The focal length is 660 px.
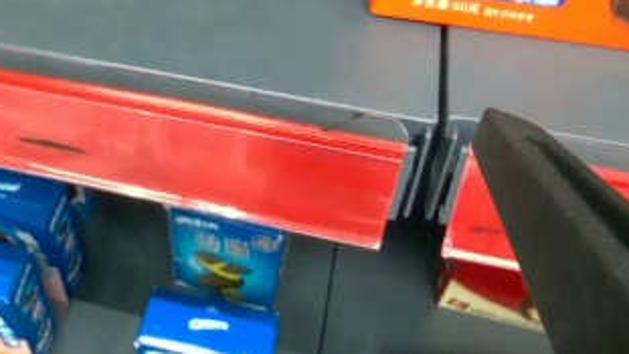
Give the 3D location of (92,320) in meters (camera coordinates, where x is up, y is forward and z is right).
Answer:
(-0.134, 0.593, -0.205)

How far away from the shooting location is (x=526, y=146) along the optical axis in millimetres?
118

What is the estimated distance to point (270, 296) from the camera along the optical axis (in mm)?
571

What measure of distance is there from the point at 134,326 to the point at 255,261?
0.144 meters

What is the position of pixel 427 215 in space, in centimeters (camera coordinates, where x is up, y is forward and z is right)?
(-1.3, 24.8, 3.9)

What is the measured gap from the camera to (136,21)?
253mm

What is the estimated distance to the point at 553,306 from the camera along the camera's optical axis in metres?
0.108

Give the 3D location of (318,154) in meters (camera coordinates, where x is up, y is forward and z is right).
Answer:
(0.008, 0.237, 0.001)

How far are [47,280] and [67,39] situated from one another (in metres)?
0.374

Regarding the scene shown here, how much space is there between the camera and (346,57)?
9.87 inches

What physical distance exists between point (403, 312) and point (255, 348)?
21.5 cm

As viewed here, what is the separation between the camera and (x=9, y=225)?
1.647 feet

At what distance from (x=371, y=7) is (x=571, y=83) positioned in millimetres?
75

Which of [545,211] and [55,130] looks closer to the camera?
[545,211]

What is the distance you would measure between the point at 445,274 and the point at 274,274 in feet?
0.611

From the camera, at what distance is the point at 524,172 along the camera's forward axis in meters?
0.114

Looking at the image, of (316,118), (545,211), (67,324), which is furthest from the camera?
(67,324)

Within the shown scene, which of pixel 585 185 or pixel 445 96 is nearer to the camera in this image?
pixel 585 185

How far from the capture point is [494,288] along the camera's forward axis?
0.649 meters

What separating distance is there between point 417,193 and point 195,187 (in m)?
0.081

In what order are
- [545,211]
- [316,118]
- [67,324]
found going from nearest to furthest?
[545,211]
[316,118]
[67,324]

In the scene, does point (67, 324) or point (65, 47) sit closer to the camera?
point (65, 47)

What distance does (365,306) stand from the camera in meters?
0.654
